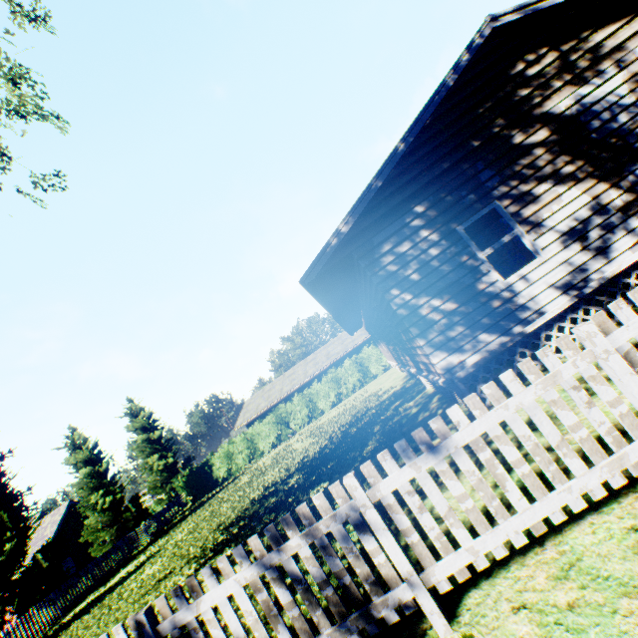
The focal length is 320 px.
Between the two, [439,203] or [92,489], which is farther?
[92,489]

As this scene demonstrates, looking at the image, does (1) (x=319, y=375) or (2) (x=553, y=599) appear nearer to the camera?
(2) (x=553, y=599)

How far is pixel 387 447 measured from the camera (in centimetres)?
830

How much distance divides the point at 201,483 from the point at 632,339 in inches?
1263

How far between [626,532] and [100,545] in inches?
1260

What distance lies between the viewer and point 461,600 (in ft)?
9.45

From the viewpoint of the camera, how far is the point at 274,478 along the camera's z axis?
14.3 metres

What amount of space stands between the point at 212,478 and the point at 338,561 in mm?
30508

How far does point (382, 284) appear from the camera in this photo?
702 centimetres

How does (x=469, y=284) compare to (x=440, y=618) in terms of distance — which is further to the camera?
(x=469, y=284)

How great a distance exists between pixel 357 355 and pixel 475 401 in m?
26.9

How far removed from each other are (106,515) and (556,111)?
3330 centimetres

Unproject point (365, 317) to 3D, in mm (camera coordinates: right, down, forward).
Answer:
(2484, -80, 17094)

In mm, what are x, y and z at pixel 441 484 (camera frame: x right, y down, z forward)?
(1884, 2561, 4922)

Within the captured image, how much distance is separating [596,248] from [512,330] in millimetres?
2340

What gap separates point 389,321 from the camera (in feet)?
29.4

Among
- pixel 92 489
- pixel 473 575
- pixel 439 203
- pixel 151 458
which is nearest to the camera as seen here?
pixel 473 575

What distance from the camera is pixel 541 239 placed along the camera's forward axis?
6629 millimetres

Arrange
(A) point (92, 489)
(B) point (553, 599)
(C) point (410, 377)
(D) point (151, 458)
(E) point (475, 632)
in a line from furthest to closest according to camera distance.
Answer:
(D) point (151, 458), (A) point (92, 489), (C) point (410, 377), (E) point (475, 632), (B) point (553, 599)

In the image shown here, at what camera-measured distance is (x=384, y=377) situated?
2416cm

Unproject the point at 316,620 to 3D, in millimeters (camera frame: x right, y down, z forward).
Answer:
(-23, 2755, 2914)

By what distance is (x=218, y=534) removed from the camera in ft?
35.5

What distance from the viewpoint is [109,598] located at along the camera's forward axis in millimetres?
13188
